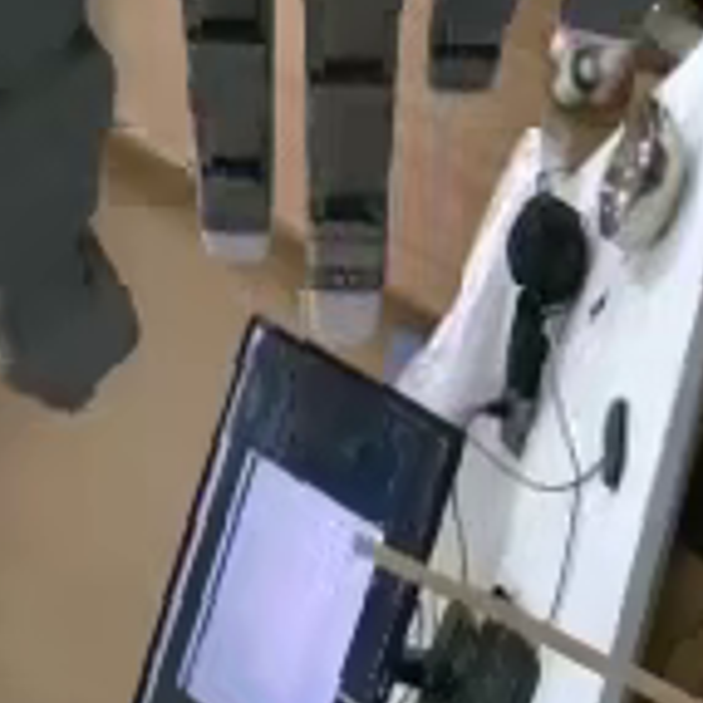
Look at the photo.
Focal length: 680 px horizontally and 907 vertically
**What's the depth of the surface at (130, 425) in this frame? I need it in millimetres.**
Around 2582 millimetres.

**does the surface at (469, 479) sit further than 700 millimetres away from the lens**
Yep.

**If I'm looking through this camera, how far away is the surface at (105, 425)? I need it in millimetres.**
Around 2578 millimetres.

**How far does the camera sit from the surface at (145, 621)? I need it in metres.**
Maybe 2.533 metres.

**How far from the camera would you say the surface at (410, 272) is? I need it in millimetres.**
About 2442 millimetres from the camera.

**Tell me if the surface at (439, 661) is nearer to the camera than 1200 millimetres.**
Yep.

